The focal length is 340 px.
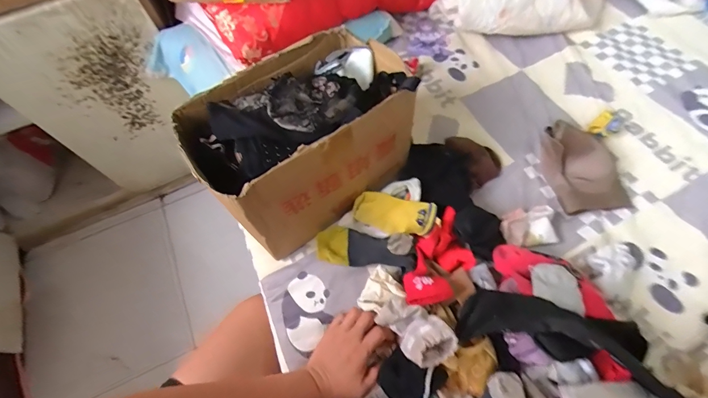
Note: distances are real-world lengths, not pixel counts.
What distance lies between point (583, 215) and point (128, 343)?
4.695 ft

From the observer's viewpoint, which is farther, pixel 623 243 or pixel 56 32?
pixel 56 32

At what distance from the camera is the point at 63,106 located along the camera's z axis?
784mm

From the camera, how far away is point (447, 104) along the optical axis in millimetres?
751

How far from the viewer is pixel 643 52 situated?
0.782 meters

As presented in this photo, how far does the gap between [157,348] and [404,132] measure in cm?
124.3

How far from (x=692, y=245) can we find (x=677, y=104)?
1.048 feet

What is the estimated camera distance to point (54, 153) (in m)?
1.085

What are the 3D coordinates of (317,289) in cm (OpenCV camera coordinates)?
(-6.0, 14.7, 56.1)

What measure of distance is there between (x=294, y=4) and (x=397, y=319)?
608 mm

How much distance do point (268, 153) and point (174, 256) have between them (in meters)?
1.026

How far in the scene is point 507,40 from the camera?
82.0cm

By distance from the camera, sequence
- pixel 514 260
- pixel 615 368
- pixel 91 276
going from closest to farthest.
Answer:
pixel 615 368 → pixel 514 260 → pixel 91 276

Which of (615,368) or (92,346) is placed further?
(92,346)

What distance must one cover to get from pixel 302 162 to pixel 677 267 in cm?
61.9

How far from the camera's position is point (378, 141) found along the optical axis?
20.46 inches

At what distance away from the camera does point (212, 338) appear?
54.7 centimetres

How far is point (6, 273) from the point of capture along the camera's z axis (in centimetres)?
99.4

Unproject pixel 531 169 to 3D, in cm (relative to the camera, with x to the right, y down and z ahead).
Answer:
(33.8, -5.6, 65.8)

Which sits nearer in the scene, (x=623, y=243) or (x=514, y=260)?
(x=514, y=260)

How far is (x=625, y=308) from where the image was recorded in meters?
0.533

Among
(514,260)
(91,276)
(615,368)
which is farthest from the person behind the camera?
(91,276)

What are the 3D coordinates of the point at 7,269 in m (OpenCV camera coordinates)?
(-1.001, 0.204, 0.994)
